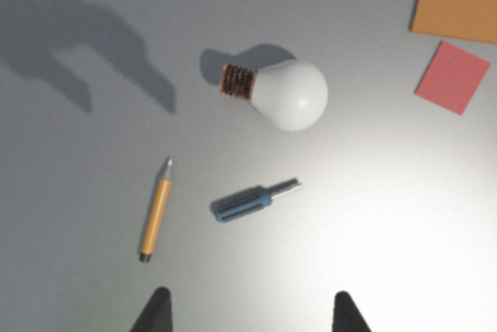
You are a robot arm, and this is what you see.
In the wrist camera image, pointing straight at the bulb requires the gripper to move up.
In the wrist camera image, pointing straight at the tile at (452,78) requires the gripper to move up.
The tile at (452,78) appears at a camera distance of 26.1 cm.
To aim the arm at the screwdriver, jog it 0.2 cm left and 0.4 cm up.
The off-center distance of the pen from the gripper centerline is 9.1 cm left.
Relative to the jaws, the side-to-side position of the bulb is 1.9 cm right.
